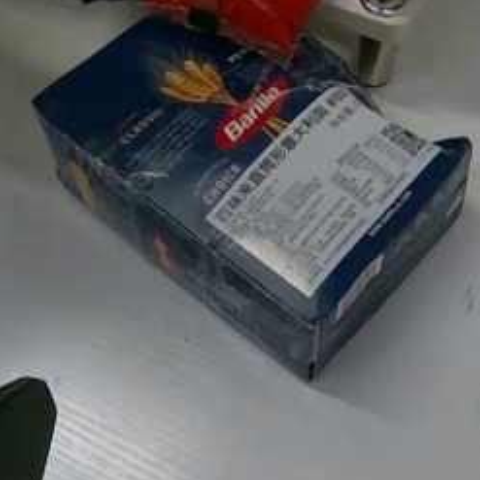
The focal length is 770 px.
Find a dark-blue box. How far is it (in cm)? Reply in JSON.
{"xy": [259, 177], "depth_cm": 37.1}
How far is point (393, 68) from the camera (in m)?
0.49
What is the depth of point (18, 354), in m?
0.42
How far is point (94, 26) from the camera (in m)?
0.51
